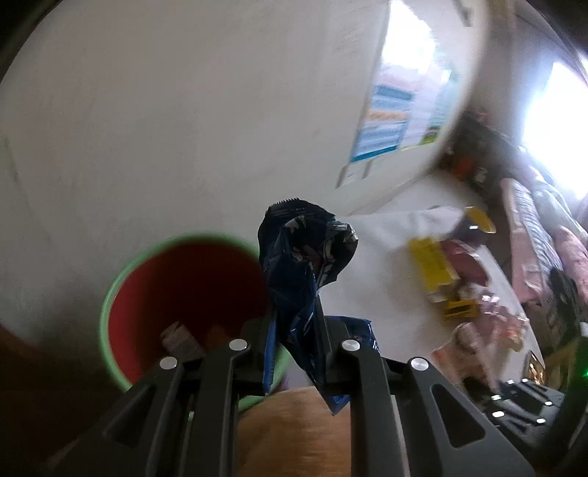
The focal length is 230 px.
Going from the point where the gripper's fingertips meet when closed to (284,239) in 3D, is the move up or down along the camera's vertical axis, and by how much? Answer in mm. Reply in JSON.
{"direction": "up", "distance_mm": 38}

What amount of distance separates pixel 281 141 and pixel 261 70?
16.7 centimetres

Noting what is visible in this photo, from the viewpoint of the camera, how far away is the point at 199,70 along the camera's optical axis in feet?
0.73

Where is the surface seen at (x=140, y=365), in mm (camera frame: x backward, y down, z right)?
(-229, 164, -215)

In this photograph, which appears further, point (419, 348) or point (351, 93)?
point (351, 93)

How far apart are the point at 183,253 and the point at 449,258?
1.377ft

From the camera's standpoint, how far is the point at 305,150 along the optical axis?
50.5cm

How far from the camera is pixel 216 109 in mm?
291

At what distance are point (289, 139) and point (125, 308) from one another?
438 millimetres

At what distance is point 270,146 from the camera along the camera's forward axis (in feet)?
1.39

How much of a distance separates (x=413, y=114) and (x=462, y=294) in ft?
2.83

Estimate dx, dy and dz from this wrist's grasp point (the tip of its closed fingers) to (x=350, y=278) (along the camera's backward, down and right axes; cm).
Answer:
(-19.4, 1.1, 8.2)

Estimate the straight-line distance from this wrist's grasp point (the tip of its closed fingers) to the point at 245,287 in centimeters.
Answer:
20.8

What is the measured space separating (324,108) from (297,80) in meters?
0.12

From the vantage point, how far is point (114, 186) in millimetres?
247

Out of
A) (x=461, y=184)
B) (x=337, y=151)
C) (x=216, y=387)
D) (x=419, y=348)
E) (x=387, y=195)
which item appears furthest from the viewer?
(x=461, y=184)

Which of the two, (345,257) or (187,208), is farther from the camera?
(187,208)

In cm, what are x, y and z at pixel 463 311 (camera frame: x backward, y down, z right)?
(-26.5, 9.8, 25.8)

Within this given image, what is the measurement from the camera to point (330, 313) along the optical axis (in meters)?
0.28

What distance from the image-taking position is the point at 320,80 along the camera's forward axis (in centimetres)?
37.4

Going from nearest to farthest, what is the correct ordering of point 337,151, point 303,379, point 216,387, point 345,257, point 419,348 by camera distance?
1. point 216,387
2. point 345,257
3. point 303,379
4. point 419,348
5. point 337,151

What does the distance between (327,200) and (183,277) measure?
55.4cm

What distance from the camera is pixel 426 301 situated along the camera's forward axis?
1.036ft

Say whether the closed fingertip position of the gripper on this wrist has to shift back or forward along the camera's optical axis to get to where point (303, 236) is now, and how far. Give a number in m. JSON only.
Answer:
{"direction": "back", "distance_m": 0.028}

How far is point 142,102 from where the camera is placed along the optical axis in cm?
20.1

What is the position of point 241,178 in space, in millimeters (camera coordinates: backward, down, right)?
(-431, -139, -106)

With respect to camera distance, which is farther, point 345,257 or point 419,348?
point 419,348
